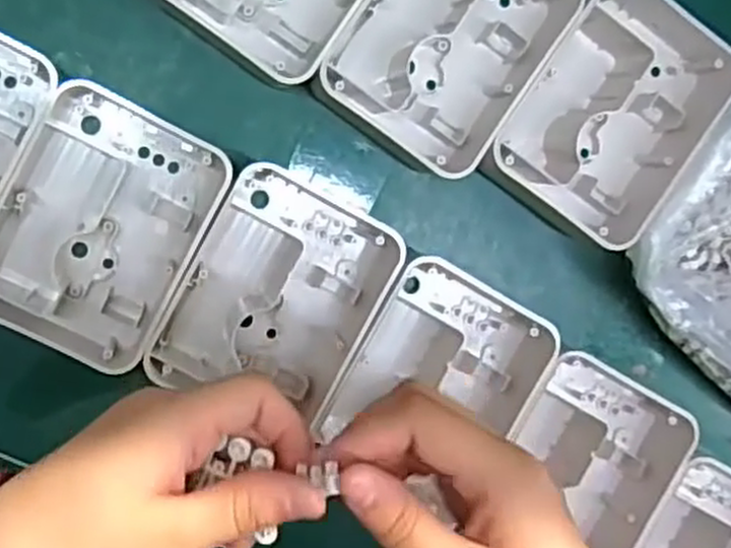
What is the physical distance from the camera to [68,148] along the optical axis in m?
0.40

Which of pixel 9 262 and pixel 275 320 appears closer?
pixel 9 262

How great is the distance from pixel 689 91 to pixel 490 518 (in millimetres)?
316

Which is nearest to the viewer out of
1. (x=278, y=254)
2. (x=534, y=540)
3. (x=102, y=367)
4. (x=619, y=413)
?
(x=534, y=540)

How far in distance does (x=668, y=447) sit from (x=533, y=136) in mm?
191

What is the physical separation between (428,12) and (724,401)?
293 millimetres

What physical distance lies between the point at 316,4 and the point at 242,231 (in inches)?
5.18

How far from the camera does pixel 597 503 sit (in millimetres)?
509

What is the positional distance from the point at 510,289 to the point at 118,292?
0.23 m

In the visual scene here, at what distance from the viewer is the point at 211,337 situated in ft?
1.43

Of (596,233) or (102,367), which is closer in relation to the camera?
(102,367)

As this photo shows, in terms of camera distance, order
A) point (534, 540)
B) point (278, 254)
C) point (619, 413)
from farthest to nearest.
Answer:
point (619, 413), point (278, 254), point (534, 540)

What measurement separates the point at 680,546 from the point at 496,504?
306mm

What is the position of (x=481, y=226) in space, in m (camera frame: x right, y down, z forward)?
(0.065, -0.029, 0.473)

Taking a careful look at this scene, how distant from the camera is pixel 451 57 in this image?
1.454 ft

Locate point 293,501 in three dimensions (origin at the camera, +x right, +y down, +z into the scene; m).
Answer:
(-0.025, 0.073, 0.264)

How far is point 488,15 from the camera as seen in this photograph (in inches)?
17.56

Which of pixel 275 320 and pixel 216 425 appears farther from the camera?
pixel 275 320

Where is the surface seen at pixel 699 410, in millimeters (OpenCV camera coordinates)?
(202, 81, 532)

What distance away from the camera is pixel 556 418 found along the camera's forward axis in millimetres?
500

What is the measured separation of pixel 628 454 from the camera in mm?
501

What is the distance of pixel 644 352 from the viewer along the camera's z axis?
51.1 cm

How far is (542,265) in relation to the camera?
48.8 centimetres
